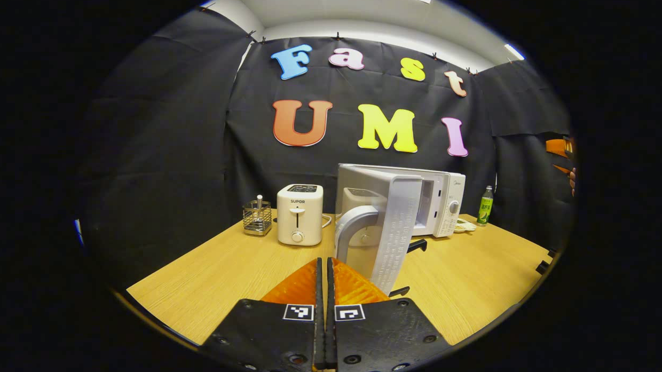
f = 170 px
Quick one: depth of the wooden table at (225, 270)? The wooden table at (225, 270) is at a depth of 10.4 inches.
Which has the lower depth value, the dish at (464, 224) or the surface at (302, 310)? Between the dish at (464, 224) and the surface at (302, 310), the lens is nearest to the surface at (302, 310).
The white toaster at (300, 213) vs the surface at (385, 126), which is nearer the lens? Of the surface at (385, 126) and the white toaster at (300, 213), the one nearer the lens is the white toaster at (300, 213).
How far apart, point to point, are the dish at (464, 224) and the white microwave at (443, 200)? The Euclidean distance from the dish at (464, 224) to the white microwave at (443, 200) measures 11.5 inches.
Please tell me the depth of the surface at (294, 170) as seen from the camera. The range from the camera to the surface at (294, 170) is 32.1 inches.
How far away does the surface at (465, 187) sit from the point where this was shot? As far as I can tell, the surface at (465, 187) is 32.6 inches from the camera.
